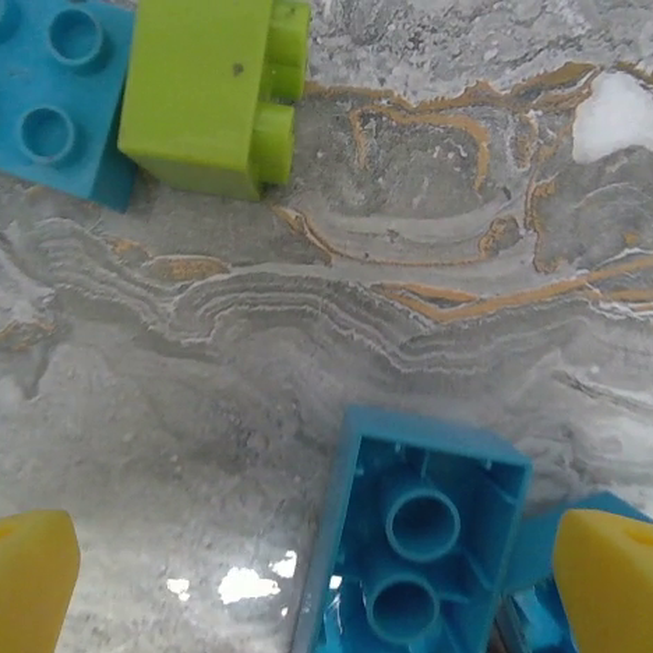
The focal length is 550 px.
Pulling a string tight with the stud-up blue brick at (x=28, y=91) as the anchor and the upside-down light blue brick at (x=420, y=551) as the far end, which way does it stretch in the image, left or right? right
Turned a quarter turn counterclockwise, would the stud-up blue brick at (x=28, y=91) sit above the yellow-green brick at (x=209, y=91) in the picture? no
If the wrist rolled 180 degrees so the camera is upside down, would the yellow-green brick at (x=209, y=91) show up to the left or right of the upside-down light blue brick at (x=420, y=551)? right
